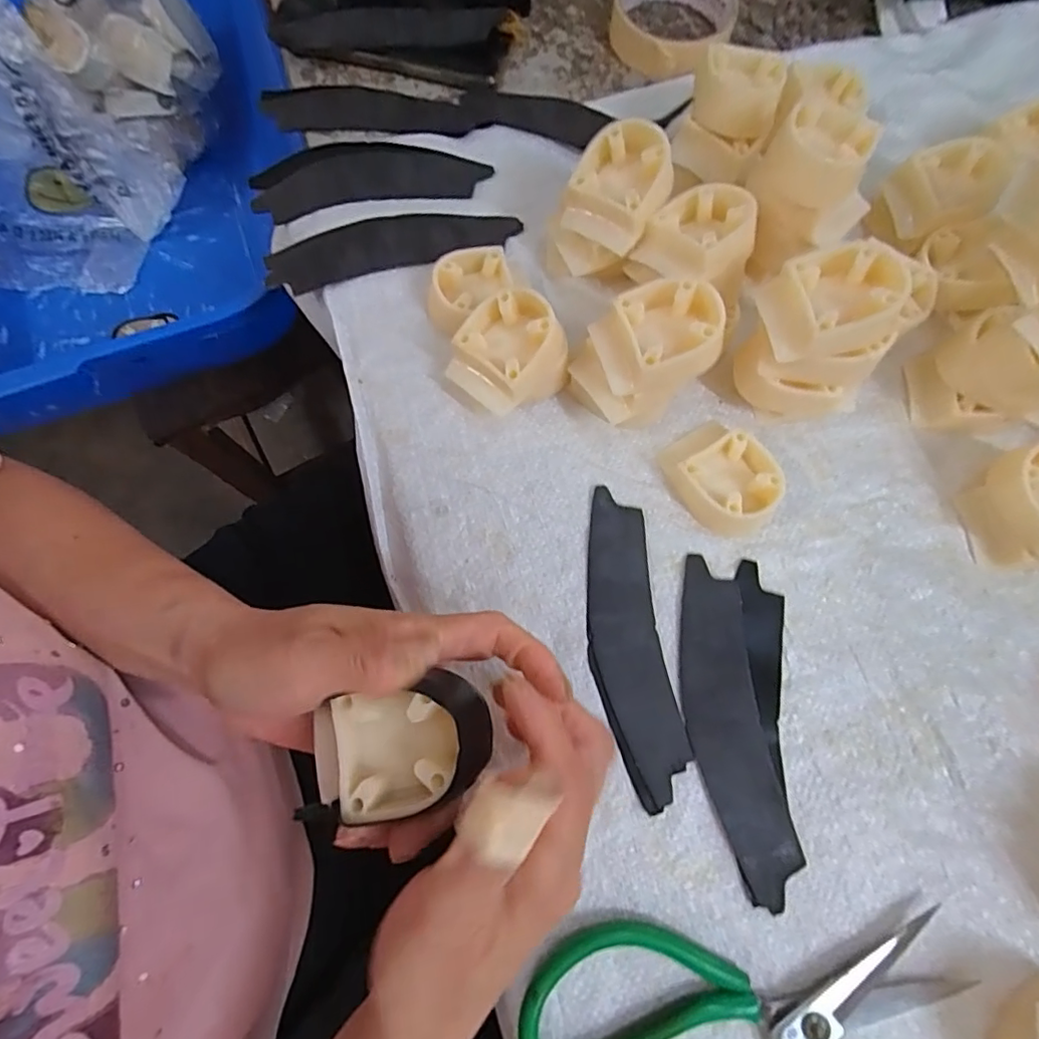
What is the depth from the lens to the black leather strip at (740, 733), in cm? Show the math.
Edge pixels: (688, 555), (772, 915)
Real size across the line of sight ~ 18.2 cm
Size in pixels = sqrt((772 - 688)**2 + (915 - 555)**2) = 370 px
Focal length ~ 560 px
Distance = focal length * real size / size in pixels = 560 * 18.2 / 370 = 27.5 cm
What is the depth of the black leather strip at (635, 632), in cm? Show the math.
Edge pixels: (597, 486), (663, 812)
Real size across the line of sight ~ 16.9 cm
Size in pixels = sqrt((663 - 597)**2 + (812 - 486)**2) = 333 px
Distance = focal length * real size / size in pixels = 560 * 16.9 / 333 = 28.4 cm
